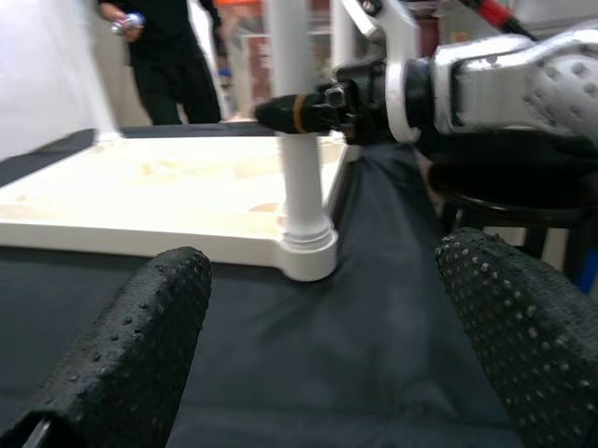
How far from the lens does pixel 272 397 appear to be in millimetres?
265

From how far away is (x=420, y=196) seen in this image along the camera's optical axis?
55.2cm

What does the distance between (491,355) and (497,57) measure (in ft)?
0.728

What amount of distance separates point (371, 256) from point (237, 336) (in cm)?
17.5

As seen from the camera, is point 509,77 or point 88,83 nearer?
point 509,77

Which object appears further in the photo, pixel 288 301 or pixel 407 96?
pixel 288 301

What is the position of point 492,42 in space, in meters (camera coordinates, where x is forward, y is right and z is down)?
(0.246, 0.125, -0.122)

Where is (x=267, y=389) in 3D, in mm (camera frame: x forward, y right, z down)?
(271, -27, 119)

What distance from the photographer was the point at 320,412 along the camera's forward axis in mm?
253

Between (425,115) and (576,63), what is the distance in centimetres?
9.2

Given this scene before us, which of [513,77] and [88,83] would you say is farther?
[88,83]

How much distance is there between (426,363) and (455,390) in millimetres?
28

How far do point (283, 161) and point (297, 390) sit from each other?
192 millimetres

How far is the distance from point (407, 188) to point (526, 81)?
13.93 inches

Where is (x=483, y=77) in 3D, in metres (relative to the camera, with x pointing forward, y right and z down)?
(0.239, 0.115, -0.096)

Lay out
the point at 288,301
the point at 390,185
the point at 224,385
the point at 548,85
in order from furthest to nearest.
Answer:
the point at 390,185
the point at 288,301
the point at 224,385
the point at 548,85

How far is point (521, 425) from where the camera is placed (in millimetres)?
71

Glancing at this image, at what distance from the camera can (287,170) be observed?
341 millimetres

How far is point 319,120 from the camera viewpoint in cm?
29.2

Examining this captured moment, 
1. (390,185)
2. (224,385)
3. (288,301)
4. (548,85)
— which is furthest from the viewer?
(390,185)

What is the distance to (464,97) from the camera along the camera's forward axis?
255mm

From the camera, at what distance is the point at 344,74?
28.5 centimetres

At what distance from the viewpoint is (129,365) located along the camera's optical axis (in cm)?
6.0
